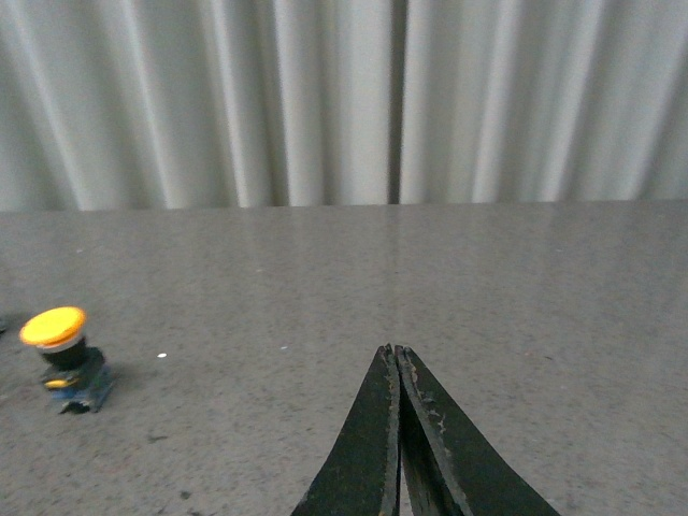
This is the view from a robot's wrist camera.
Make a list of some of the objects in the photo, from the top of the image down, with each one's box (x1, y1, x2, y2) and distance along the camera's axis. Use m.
- white curtain: [0, 0, 688, 211]; 0.646 m
- black toy with yellow top: [20, 306, 113, 413]; 0.308 m

